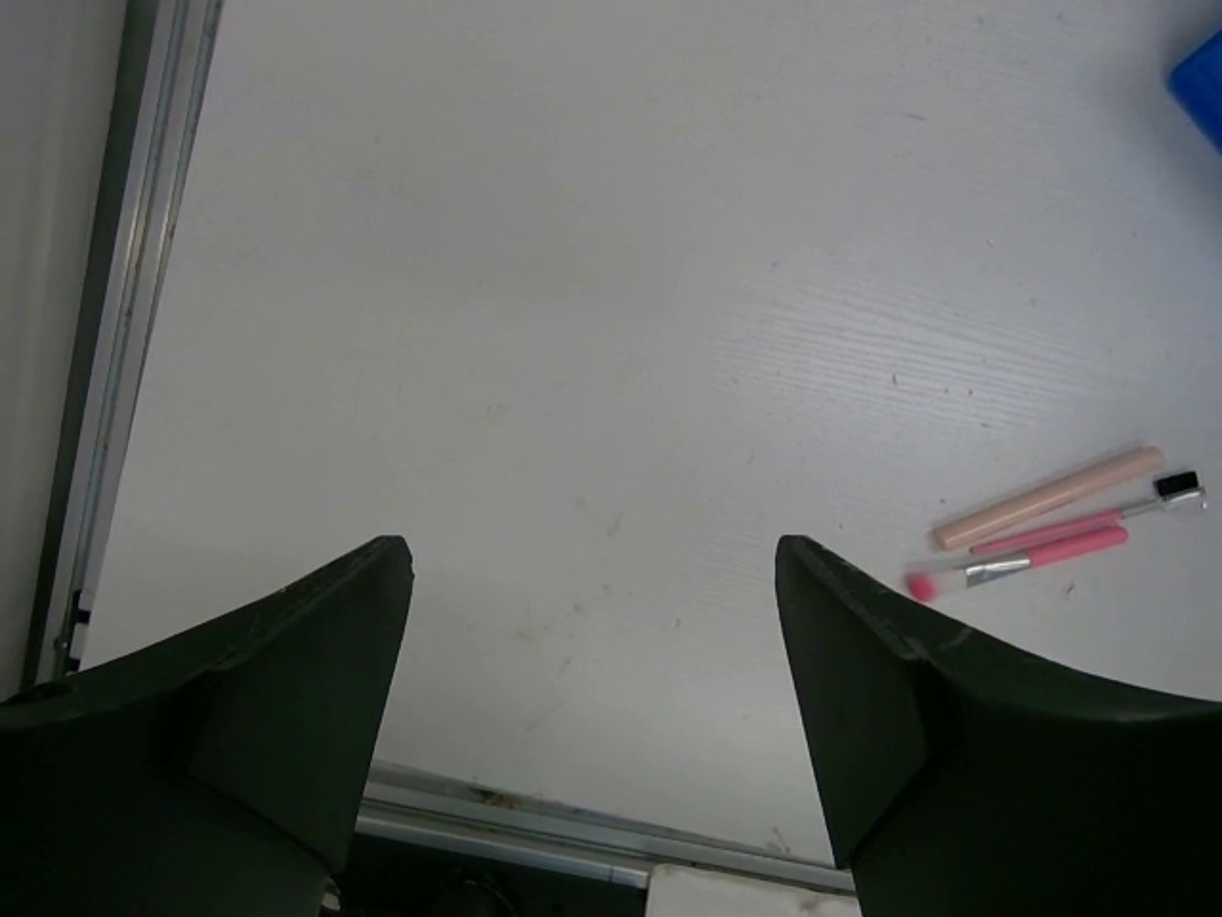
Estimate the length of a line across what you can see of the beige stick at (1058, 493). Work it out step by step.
Real size: about 13.3 cm
Endpoints: (937, 542), (1159, 454)
Size in the image = sqrt((1159 - 937)^2 + (542 - 454)^2) = 239 px
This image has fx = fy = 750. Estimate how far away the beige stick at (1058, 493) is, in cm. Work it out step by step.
Depth = focal length * real size / size in the image = 750 * 13.3 / 239 = 41.7 cm
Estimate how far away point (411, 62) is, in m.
0.417
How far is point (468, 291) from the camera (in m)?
0.419
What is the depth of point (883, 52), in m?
0.415
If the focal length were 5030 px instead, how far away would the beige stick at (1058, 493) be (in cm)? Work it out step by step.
Depth = focal length * real size / size in the image = 5030 * 13.3 / 239 = 279.9 cm
